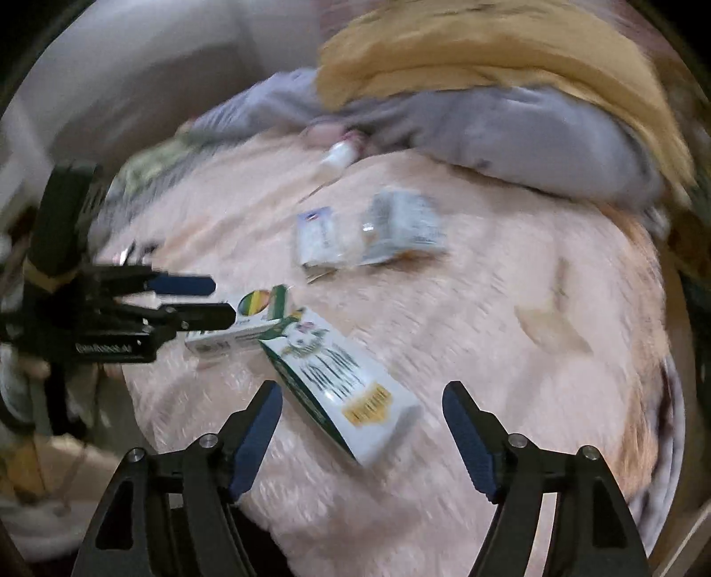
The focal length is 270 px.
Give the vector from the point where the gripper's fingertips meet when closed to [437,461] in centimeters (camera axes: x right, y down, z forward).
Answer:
(4.5, 4.8, 0.8)

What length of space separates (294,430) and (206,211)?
46.3cm

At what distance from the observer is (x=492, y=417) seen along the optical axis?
0.083 metres

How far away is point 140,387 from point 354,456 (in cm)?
26.2

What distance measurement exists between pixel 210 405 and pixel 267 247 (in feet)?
0.703

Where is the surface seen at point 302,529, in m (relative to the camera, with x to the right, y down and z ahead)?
(-0.033, 0.127, 0.123)

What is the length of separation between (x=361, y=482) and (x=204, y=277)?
195 millimetres

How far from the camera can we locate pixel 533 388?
0.151 meters

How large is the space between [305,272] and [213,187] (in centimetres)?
44.0

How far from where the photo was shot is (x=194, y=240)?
37.5 cm

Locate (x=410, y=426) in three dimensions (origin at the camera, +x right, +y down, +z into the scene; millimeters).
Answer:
(32, 69, 159)

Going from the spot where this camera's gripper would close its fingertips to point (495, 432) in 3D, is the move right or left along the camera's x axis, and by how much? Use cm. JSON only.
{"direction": "right", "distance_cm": 4.3}

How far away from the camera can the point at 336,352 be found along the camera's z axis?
16.5cm

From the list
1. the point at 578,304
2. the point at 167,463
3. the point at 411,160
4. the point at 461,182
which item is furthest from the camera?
the point at 411,160

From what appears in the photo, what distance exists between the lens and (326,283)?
0.888 feet

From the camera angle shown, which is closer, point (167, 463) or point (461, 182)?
point (167, 463)

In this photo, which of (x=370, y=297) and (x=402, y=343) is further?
(x=370, y=297)

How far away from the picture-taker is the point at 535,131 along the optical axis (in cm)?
19.1

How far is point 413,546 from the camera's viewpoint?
10.7 cm

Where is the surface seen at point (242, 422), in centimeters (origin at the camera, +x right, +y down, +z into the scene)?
(-3.9, 3.7, 8.2)

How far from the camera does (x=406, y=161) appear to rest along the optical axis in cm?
36.6

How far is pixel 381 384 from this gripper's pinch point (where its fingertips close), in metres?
0.018

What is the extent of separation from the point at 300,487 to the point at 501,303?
7.92 inches

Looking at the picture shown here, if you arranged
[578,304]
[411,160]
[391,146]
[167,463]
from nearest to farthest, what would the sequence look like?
[167,463] < [578,304] < [411,160] < [391,146]

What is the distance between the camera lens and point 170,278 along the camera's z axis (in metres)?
0.181

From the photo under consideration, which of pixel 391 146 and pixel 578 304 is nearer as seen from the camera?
pixel 578 304

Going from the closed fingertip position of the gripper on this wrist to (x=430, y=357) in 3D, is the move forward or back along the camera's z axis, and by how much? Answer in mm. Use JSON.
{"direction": "forward", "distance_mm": 62}
